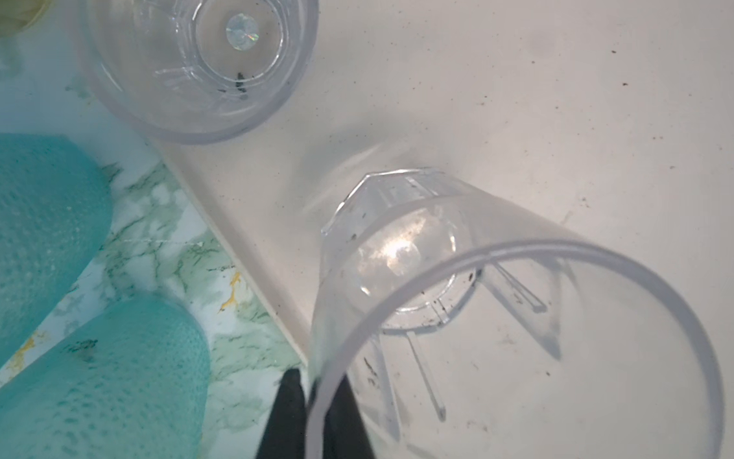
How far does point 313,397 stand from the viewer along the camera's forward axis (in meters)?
0.09

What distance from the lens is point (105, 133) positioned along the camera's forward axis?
0.17 meters

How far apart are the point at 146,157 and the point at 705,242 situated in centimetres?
24.3

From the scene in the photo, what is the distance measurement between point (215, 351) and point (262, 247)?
5.5 cm

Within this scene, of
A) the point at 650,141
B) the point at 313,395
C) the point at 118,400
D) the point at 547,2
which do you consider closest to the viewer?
the point at 313,395

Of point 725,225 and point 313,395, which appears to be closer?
point 313,395

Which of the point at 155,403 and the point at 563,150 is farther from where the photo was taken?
the point at 563,150

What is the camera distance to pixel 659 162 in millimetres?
197

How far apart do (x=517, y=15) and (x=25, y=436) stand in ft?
0.67

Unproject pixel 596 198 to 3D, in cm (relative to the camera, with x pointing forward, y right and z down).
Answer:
(20.0, 9.6, -1.4)

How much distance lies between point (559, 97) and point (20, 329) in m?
0.20

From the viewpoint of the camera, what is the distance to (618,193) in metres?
0.20

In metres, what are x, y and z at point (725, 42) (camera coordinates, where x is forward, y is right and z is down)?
(0.184, 0.143, -0.072)

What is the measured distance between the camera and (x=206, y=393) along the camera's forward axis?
209 millimetres

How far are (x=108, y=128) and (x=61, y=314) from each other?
0.279 feet

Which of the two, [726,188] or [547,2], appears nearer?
[547,2]

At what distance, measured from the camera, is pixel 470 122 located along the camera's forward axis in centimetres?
18.3

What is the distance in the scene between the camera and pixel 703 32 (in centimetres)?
18.2

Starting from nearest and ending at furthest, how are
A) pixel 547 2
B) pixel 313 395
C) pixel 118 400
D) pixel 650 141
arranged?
pixel 313 395, pixel 118 400, pixel 547 2, pixel 650 141

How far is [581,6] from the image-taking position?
0.17m

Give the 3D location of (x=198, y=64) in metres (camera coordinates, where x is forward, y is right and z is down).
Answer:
(0.163, -0.069, -0.063)

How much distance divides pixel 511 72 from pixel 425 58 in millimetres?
35

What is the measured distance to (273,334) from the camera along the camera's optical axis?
20.9 centimetres
